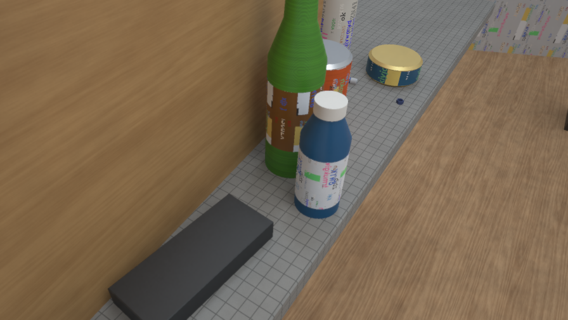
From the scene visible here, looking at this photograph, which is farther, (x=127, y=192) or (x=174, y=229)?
(x=174, y=229)

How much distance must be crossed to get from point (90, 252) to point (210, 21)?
20.7cm

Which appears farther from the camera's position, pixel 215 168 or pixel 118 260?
pixel 215 168

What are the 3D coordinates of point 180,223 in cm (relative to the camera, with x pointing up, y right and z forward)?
(-6.4, -10.4, 42.1)

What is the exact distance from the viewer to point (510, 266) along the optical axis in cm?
152.4

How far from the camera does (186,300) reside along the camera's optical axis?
334 millimetres

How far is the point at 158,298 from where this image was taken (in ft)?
1.09

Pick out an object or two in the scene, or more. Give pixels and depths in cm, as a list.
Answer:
- can [393,65]: 62.9 cm
- box [193,263]: 36.0 cm
- bottle [322,157]: 38.2 cm

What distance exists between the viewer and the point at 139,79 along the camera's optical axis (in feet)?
0.97

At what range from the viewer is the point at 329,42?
50.6cm

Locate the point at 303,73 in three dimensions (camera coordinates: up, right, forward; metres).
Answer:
(0.081, 0.018, 0.393)

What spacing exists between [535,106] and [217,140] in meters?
2.47

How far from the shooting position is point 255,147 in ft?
1.71

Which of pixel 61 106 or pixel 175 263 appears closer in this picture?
pixel 61 106

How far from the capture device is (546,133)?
2.17 meters

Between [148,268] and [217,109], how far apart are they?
0.16 meters

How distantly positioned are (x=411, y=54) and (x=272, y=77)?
0.34m

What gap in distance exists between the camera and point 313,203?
0.42 metres
